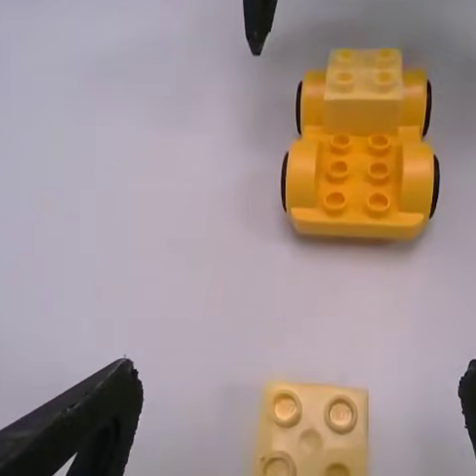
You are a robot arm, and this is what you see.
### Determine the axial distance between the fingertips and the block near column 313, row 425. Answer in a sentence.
In the pointing direction, the distance still to close between the jaws and the block near column 313, row 425 is 0.7 centimetres.

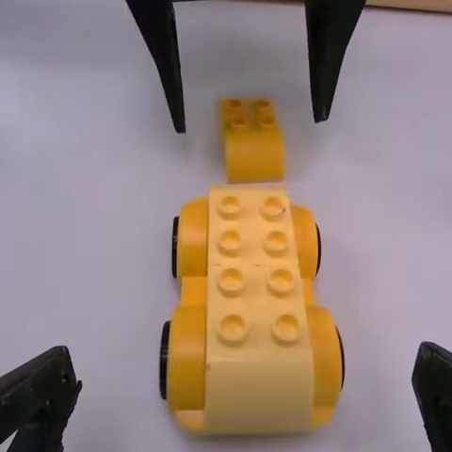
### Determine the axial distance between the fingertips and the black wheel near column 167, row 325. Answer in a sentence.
In the pointing direction, the distance still to close between the jaws and the black wheel near column 167, row 325 is 2.7 centimetres.

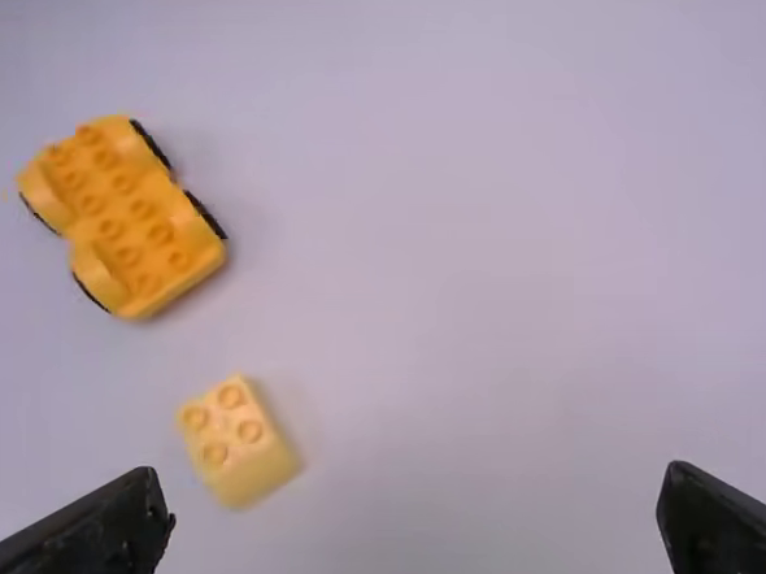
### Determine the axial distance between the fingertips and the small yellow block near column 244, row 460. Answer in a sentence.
In the pointing direction, the distance still to close between the jaws and the small yellow block near column 244, row 460 is 8.4 centimetres.

